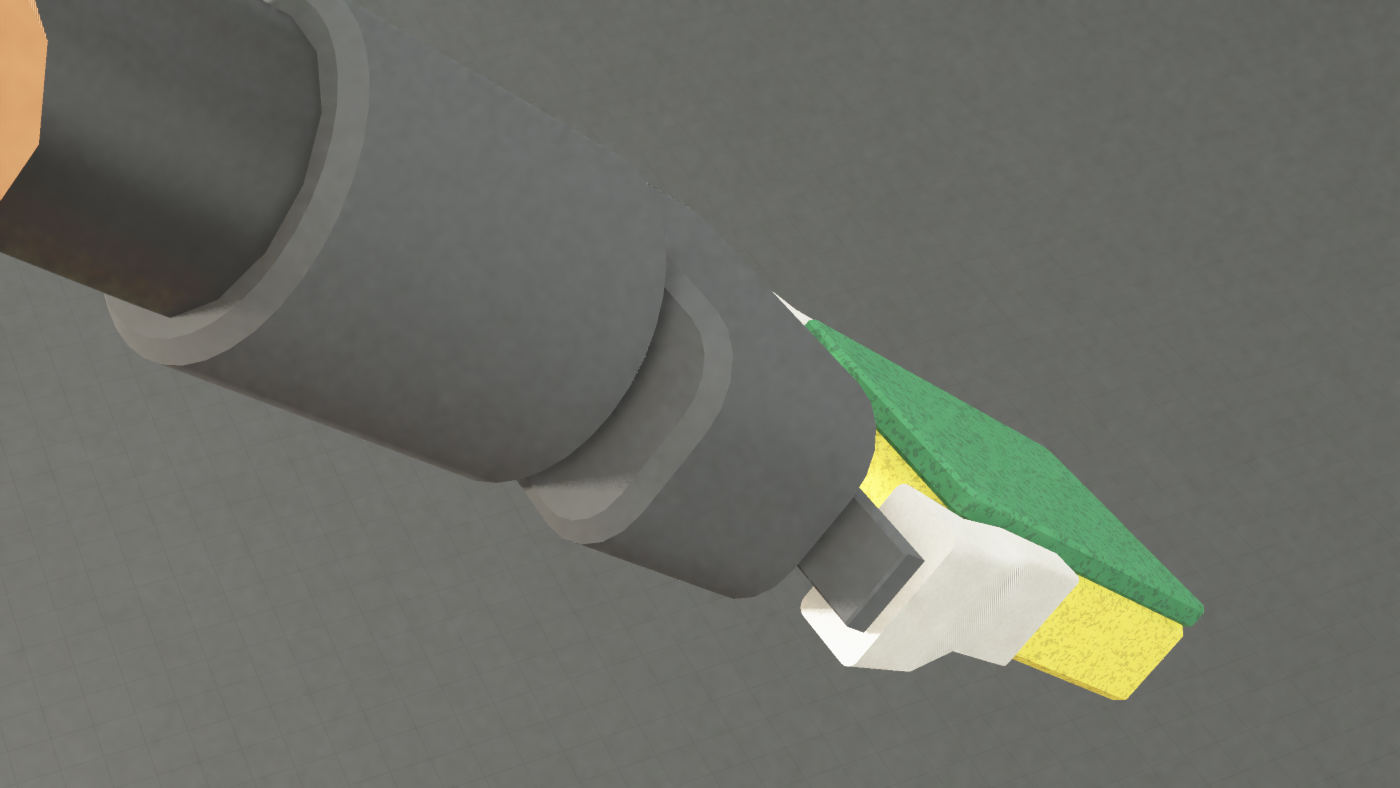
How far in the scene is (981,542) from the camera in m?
0.350

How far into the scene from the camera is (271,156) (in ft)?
0.880

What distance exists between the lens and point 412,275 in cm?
28.1

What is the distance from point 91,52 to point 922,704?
649 millimetres

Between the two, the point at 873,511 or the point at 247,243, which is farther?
the point at 873,511

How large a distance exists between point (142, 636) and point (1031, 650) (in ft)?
1.737

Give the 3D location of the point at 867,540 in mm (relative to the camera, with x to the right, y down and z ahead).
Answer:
(28, 25, 338)

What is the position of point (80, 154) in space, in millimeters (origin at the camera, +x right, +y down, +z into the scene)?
(-77, -30, 251)

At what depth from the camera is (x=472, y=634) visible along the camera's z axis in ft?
2.831

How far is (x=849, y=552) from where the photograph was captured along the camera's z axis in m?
0.340

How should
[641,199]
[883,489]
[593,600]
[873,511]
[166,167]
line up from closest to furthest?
[166,167] < [641,199] < [873,511] < [883,489] < [593,600]

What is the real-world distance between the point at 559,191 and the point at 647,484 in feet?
0.156

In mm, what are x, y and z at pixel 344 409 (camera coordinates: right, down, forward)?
(-52, 2, 297)

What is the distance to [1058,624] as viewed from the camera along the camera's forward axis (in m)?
0.418

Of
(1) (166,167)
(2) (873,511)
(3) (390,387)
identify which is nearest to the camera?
(1) (166,167)

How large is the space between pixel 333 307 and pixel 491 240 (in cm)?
2.6

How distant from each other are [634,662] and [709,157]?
376 mm

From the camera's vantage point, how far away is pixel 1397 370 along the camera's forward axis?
1037 mm

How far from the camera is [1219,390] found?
1016 mm

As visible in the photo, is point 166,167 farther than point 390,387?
No

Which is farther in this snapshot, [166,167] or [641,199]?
[641,199]

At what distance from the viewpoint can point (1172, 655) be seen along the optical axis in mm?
881

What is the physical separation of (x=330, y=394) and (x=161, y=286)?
31 millimetres
